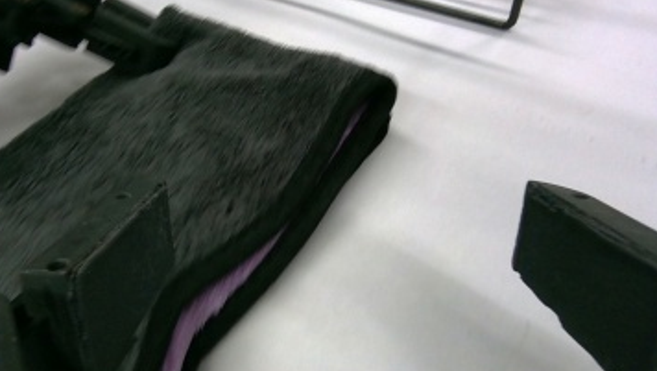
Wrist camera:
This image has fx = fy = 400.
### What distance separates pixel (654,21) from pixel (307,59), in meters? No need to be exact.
0.16 m

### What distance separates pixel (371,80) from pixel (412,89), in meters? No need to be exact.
0.04 m

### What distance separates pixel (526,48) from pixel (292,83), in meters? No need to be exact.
0.11 m

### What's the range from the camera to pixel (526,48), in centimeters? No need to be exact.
19 cm

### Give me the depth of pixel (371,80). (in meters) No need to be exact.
0.15 m

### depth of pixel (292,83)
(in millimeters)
166 mm

